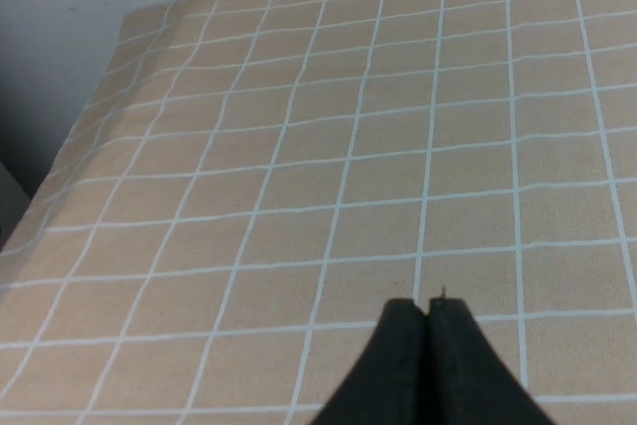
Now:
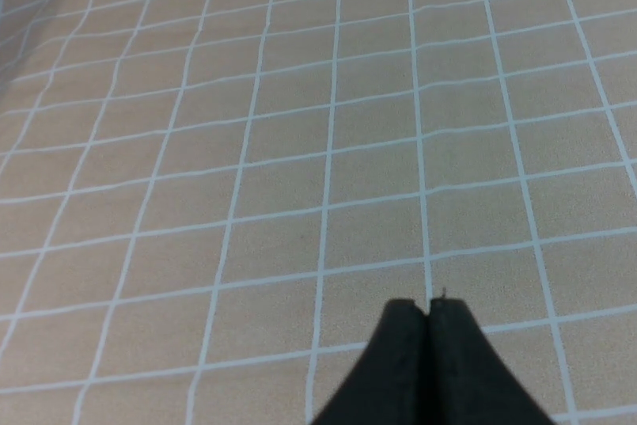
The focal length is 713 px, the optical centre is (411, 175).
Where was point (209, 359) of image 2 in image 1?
[301, 400]
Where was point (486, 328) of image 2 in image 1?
[581, 396]
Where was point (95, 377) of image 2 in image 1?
[191, 407]
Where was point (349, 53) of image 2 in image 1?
[447, 99]
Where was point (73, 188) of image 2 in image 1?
[179, 217]
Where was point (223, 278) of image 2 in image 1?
[318, 318]
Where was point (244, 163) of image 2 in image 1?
[341, 203]
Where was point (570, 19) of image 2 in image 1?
out of view
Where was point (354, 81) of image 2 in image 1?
[452, 129]
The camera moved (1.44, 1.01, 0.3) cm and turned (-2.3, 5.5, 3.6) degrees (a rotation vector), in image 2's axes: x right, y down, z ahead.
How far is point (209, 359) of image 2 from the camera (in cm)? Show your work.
In image 1: (301, 400)
Lens distortion: small
With the camera's turn undone = (301, 400) rotated by (2.3, -5.5, -3.6) degrees = (245, 381)
Parallax in x = 245 − 209 = 36 px
Pixels from centre = 245 − 411 = -166 px
Depth = (focal length × move right − pixels from centre × move ahead) / parallax = (713 × 1.44 − (-166) × 0.3) / 36 = (1026.72 − (-49.8)) / 36 = 1076.52 / 36 = 29.9 cm
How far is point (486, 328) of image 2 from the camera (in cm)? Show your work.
In image 1: (581, 396)
Lens distortion: small
With the camera's turn undone = (581, 396) rotated by (2.3, -5.5, -3.6) degrees = (521, 353)
Parallax in x = 521 − 486 = 35 px
Pixels from centre = 521 − 411 = 110 px
Depth = (focal length × move right − pixels from centre × move ahead) / parallax = (713 × 1.44 − 110 × 0.3) / 35 = (1026.72 − 33) / 35 = 993.72 / 35 = 28.4 cm
